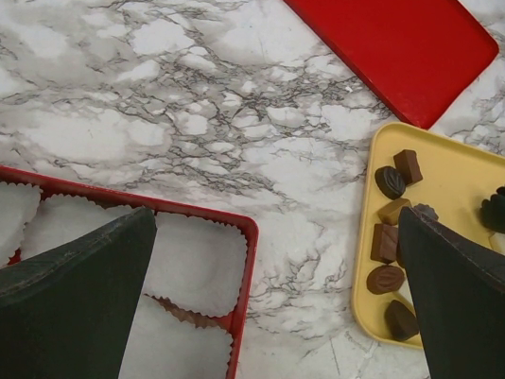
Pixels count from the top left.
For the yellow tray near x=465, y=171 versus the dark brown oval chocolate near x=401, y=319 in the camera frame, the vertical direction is up.
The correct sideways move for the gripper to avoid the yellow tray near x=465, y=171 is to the left.
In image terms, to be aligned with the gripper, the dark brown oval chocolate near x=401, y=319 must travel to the left.
